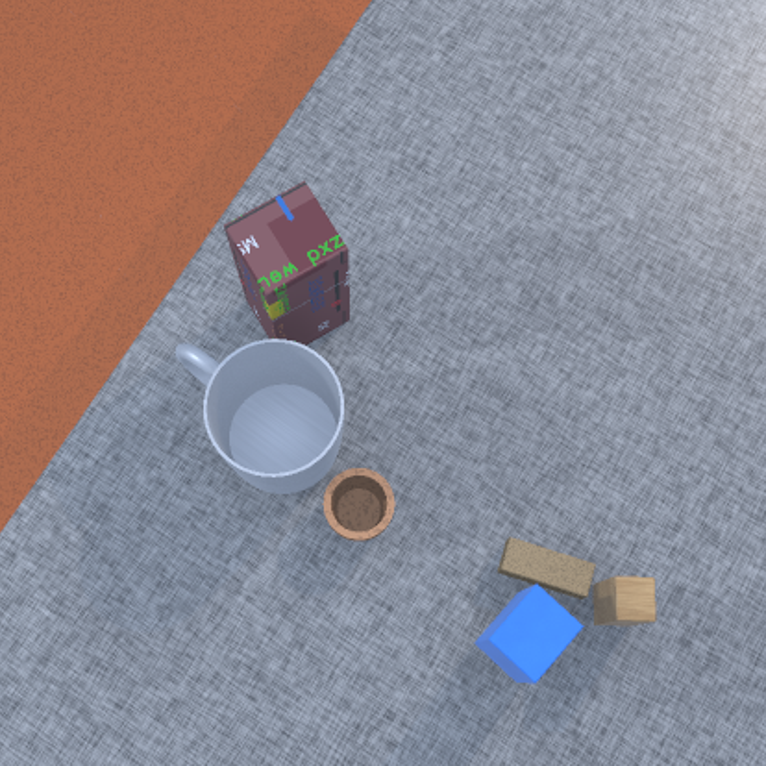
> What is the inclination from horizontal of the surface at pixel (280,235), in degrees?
Around 0 degrees.
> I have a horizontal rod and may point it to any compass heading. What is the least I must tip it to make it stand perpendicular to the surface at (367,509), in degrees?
Around 90 degrees.
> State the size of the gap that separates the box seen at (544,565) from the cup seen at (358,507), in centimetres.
Around 8 cm.
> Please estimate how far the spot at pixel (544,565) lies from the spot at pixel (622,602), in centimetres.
Around 7 cm.
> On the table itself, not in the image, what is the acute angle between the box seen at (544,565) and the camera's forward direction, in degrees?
Around 77 degrees.
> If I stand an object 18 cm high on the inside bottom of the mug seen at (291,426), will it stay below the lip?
No.
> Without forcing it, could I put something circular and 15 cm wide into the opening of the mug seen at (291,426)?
No.
